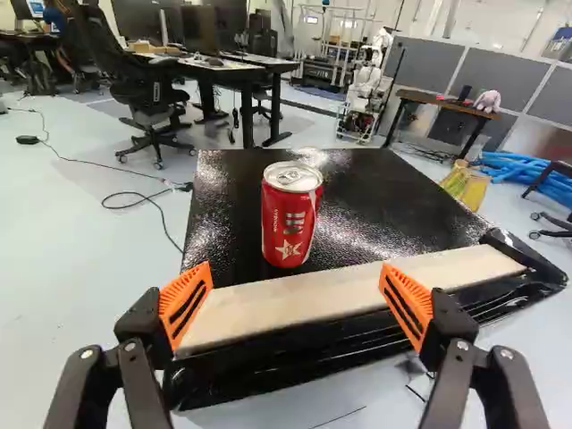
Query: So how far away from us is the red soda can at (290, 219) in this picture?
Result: Depth: 201 millimeters.
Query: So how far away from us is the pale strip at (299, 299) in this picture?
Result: Depth: 214 millimeters.
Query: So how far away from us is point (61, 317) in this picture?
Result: Depth: 872 millimeters.
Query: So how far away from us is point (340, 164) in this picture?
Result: Depth: 461 millimeters.
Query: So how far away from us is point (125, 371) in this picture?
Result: Depth: 93 millimeters.
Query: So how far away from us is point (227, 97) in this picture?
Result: Depth: 3899 millimeters.
